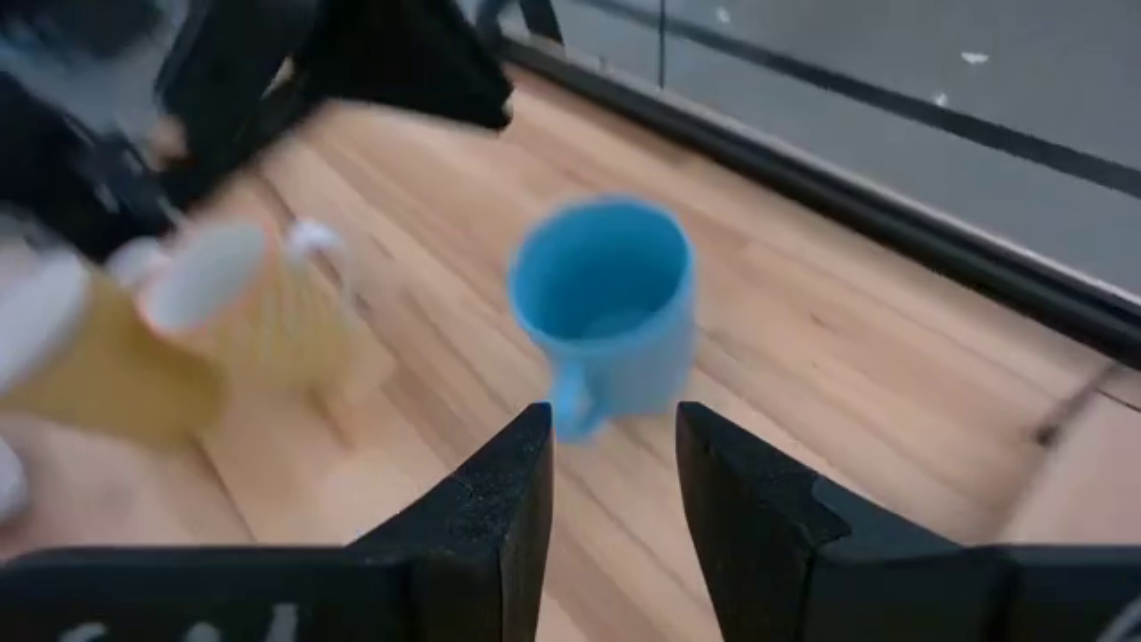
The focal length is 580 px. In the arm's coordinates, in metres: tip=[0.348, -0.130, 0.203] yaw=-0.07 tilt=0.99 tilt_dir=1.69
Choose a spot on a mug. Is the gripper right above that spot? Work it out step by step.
Mug: pixel (603, 293)
Spot straight below the gripper: (710, 601)
Error right in the picture ≈ -0.037 m
Error up in the picture ≈ 0.161 m
Picture right, in the arm's axes = (cos(yaw), sin(yaw)) = (cos(-0.07), sin(-0.07)) = (0.998, -0.070)
Picture up, in the arm's axes = (-sin(yaw), cos(yaw)) = (0.070, 0.998)
Move = error right × picture right + error up × picture up = -0.037 × (0.998, -0.070) + 0.161 × (0.070, 0.998) = (-0.026, 0.163) m
Target = tip + move = (0.348, -0.130) + (-0.026, 0.163) = (0.322, 0.033) m
Distance to move = √((-0.026)² + 0.163²) = 0.165 m
Lined up (within 0.02 m)? 0.165 ≥ 0.02, so no
